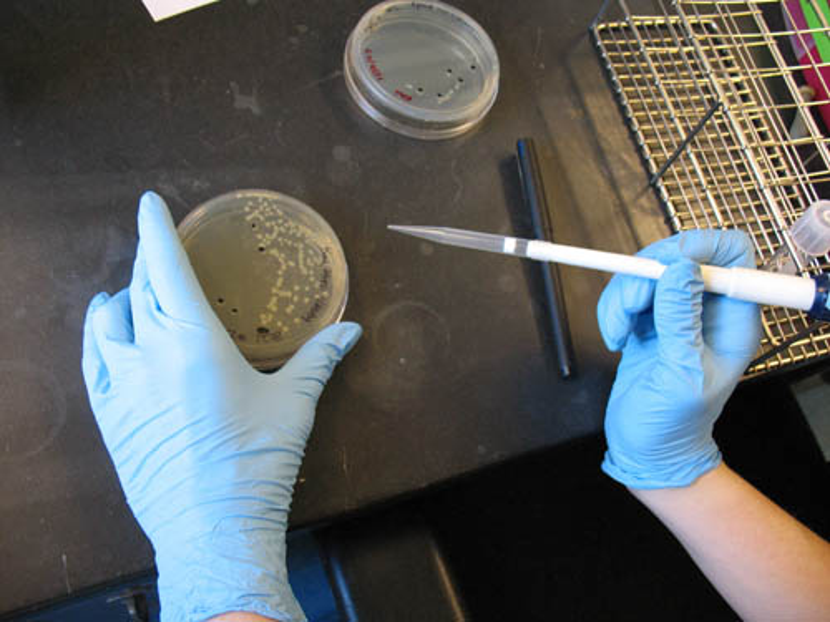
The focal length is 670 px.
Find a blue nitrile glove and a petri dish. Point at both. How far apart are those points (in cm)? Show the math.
Blue nitrile glove: at (674, 360), depth ≈ 33.2 cm
Petri dish: at (266, 271), depth ≈ 34.1 cm
Offset in the image plane ≈ 21.0 cm
Depth offset = 34.1 − 33.2 = 0.9 cm
Straight-line distance = √(offset in the image plane² + depth offset²) = √(21.0² + 0.9²) = 21.0 cm
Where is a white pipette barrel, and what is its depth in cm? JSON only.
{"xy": [712, 274], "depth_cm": 32.0}
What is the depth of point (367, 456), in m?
0.33
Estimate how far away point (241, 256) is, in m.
0.34
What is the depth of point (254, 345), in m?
0.34
